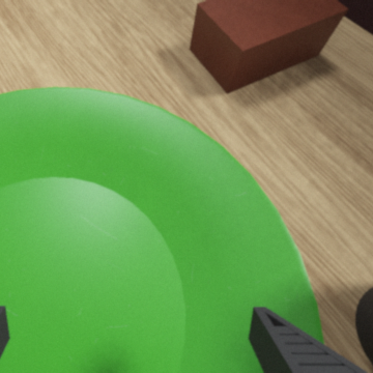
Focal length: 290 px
farther from camera: the plate at (x=51, y=242) than the block at (x=260, y=36)?
no

The spot at pixel (x=215, y=333) is it farther from camera than the spot at pixel (x=11, y=26)?
no

please estimate depth for the spot at pixel (x=164, y=93)
Reply in plain English.
Roughly 22 centimeters.

How far back from the lens is the spot at pixel (x=97, y=36)? Reply in plain English.
It's roughly 24 centimeters from the lens.

